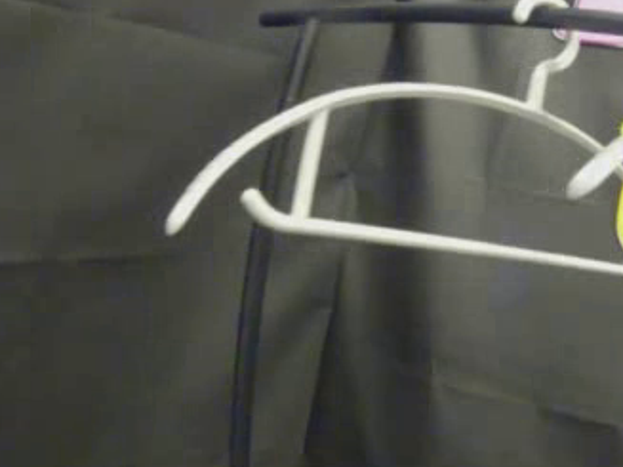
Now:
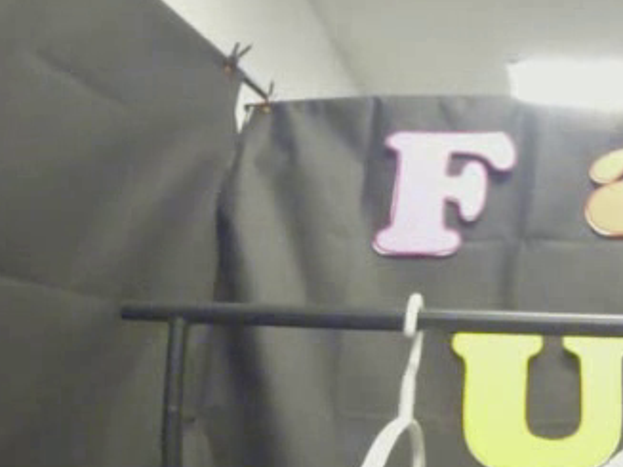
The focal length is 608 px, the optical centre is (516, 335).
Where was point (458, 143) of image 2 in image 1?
out of view
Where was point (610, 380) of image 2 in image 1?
out of view
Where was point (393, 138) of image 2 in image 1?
out of view
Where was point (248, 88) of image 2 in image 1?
out of view
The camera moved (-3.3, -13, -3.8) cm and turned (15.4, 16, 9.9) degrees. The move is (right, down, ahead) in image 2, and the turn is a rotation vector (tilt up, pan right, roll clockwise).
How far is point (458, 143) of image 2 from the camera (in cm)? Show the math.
In image 1: out of view, so can't triangulate
Depth by eye ≈ 122.5 cm
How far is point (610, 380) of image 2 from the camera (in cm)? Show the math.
In image 1: out of view, so can't triangulate
Depth by eye ≈ 109.0 cm
